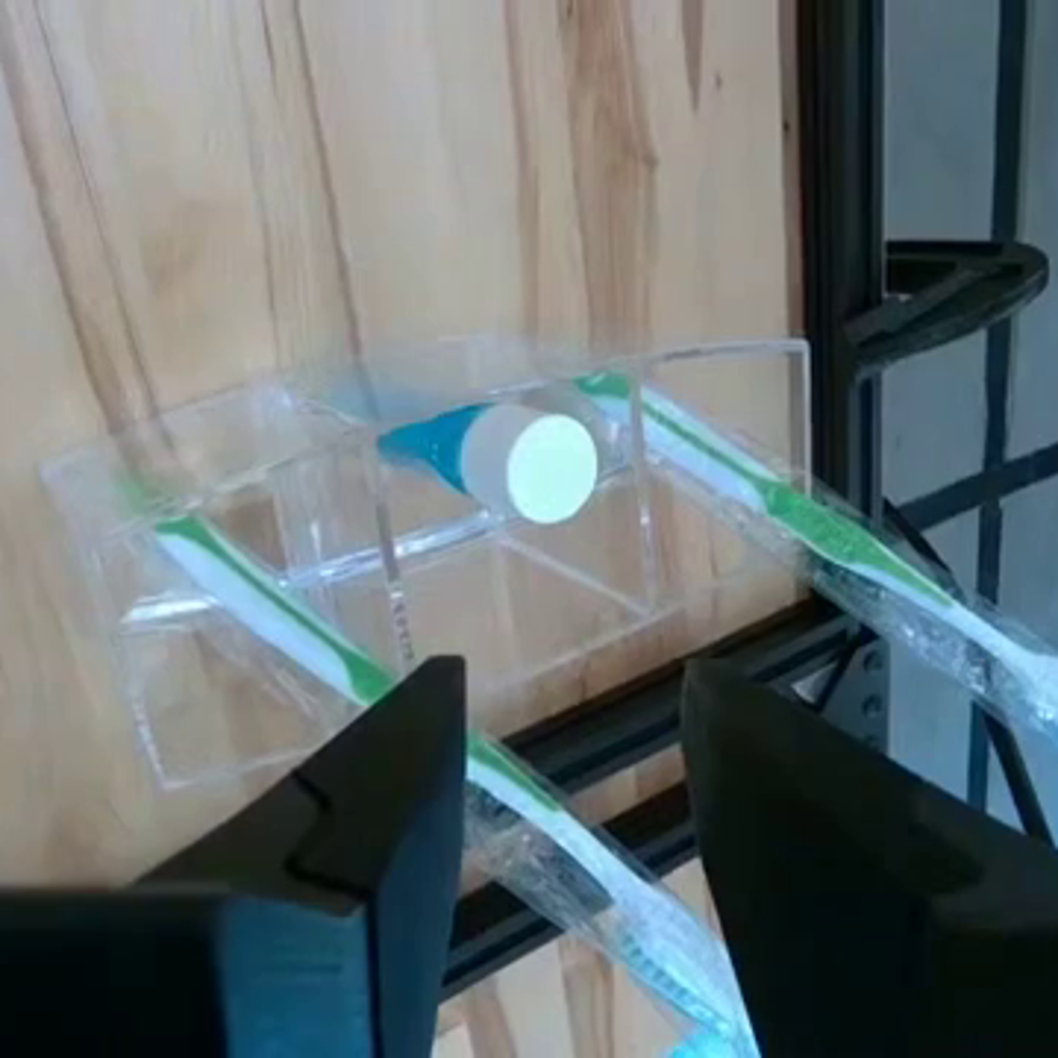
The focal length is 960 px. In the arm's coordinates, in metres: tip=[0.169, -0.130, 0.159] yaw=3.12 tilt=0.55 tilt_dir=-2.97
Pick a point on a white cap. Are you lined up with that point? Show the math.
White cap: at (527, 456)
Going straight down, the gripper lands at: (189, 461)
Offset right in the picture: about 0.045 m
Offset up in the picture: about 0.011 m
Picture right, in the arm's axes = (cos(yaw), sin(yaw)) = (cos(3.12), sin(3.12)) = (-1.000, 0.022)
Picture up, in the arm's axes = (-sin(yaw), cos(yaw)) = (-0.022, -1.000)
Move = offset right * picture right + offset up * picture up = 0.045 * (-1.000, 0.022) + 0.011 * (-0.022, -1.000) = (-0.045, -0.010) m
New position = tip + move = (0.169, -0.130) + (-0.045, -0.010) = (0.124, -0.140) m
Length of the move = sqrt((-0.045)^2 + (-0.010)^2) = 0.046 m
Lined up (within 0.02 m)? 0.046 >= 0.02, so no
